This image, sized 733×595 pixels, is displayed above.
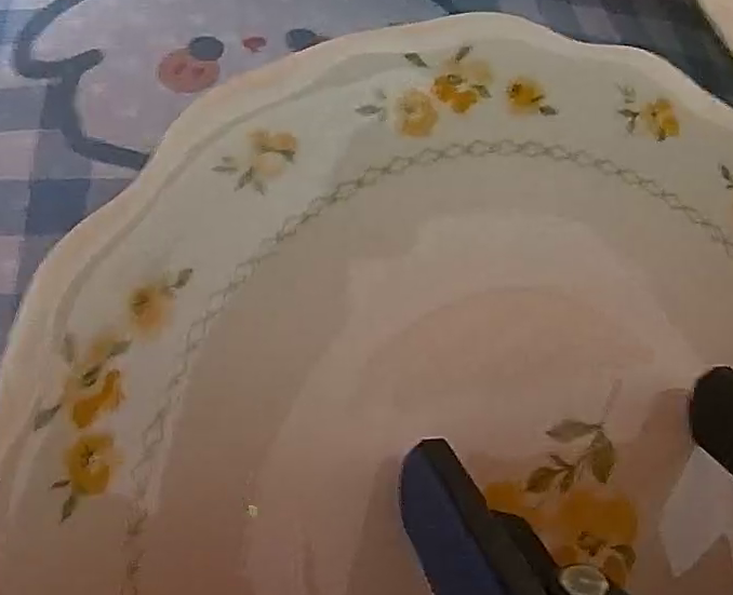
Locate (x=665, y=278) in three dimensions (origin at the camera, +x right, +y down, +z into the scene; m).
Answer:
(0.075, -0.004, 0.153)

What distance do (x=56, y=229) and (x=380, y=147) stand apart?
0.241 ft

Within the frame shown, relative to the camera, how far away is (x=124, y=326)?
0.339 feet

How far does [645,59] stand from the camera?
0.469ft

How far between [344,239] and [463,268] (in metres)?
0.028

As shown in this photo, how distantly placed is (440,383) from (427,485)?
30 mm

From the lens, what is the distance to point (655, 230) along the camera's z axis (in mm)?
153

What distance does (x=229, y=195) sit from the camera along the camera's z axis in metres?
0.116

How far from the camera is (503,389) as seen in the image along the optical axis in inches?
5.46

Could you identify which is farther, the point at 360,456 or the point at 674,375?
the point at 674,375

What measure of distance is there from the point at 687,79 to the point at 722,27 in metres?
0.043

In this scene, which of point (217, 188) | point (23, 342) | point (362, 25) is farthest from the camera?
point (362, 25)

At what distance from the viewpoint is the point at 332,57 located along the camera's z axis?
12.3cm

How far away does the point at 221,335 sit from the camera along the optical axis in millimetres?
118

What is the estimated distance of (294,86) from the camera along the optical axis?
0.393ft

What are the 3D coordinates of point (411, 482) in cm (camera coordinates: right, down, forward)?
(0.9, 3.2, 11.5)

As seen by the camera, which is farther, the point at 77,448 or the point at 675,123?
the point at 675,123

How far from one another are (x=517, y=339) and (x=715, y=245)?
0.202 ft

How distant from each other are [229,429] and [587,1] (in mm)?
183

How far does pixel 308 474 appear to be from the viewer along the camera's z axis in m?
0.121

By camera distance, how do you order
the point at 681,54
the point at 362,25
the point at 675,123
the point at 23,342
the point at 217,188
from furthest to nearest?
the point at 681,54 → the point at 362,25 → the point at 675,123 → the point at 217,188 → the point at 23,342

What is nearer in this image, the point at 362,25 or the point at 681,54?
the point at 362,25

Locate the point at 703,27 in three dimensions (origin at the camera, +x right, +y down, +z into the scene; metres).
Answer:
(0.136, -0.098, 0.218)
